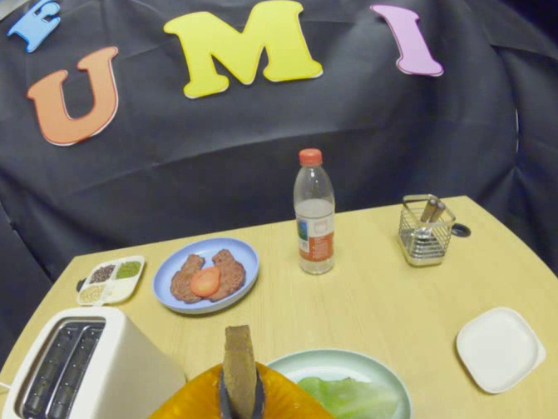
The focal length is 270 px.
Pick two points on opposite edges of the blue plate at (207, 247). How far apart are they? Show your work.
True size ≈ 20.2 cm
Opposite edges: (154, 289), (259, 263)
Size in pixels = √((259 − 154)² + (289 − 263)²) = 108 px
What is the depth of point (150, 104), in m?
0.560
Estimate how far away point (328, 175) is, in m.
0.674
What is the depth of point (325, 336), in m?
0.329
